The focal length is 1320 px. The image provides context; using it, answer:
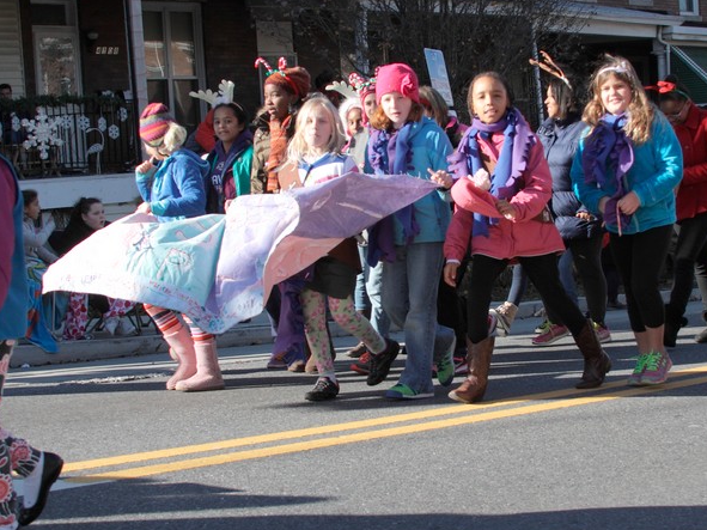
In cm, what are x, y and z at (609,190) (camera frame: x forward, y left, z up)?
(786, -155, 45)

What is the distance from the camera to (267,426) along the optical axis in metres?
6.94

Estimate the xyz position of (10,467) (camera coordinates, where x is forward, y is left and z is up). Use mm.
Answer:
(4735, 1204, -710)

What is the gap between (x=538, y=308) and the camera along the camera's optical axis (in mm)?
12875

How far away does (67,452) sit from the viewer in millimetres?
6546

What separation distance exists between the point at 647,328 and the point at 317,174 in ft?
6.98

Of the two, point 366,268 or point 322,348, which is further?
point 366,268

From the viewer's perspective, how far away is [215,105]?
915 centimetres

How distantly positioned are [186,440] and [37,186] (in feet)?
37.3

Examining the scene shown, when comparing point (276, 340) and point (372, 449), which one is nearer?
point (372, 449)

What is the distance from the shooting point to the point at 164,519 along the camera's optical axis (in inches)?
199

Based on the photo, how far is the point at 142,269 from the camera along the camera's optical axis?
289 inches

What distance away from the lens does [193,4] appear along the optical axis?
21888 mm

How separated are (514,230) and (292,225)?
4.04 feet

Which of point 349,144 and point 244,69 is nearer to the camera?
point 349,144

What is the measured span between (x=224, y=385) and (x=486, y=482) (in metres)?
3.47

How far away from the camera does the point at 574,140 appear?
8.16 meters

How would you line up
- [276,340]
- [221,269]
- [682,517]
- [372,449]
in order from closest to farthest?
1. [682,517]
2. [372,449]
3. [221,269]
4. [276,340]

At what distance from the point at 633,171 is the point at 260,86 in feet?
50.4

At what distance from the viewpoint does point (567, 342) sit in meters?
10.1

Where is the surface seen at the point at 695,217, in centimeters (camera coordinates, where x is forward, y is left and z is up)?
(965, -254, 35)

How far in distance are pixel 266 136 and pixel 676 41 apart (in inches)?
911

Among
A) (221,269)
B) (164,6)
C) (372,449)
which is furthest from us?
(164,6)
